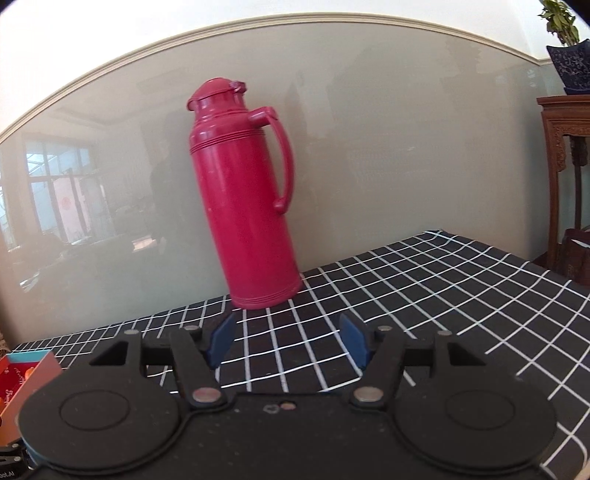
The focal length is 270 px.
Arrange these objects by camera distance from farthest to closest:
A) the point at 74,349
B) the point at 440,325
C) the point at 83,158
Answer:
the point at 83,158, the point at 74,349, the point at 440,325

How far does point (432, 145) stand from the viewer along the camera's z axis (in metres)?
0.54

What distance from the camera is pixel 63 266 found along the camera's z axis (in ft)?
1.50

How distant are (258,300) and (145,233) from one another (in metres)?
0.26

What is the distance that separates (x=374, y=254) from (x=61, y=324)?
74.8 cm

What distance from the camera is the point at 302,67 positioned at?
453 millimetres

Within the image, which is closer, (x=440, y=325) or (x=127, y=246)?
(x=440, y=325)

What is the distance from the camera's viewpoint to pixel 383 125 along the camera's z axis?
50.7 cm

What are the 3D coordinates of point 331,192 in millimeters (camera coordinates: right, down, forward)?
(81, -114, 523)

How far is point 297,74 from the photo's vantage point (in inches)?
17.91

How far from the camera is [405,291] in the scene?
0.37 m

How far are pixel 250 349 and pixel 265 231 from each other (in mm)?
172

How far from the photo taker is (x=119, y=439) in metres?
0.04

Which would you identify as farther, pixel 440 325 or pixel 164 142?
pixel 164 142

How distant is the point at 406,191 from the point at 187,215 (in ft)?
1.48

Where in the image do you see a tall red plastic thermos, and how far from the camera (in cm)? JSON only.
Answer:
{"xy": [247, 207], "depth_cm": 39.4}

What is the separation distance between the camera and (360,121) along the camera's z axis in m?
0.50

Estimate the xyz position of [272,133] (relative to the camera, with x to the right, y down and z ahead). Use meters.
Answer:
(-0.031, -0.213, 0.464)
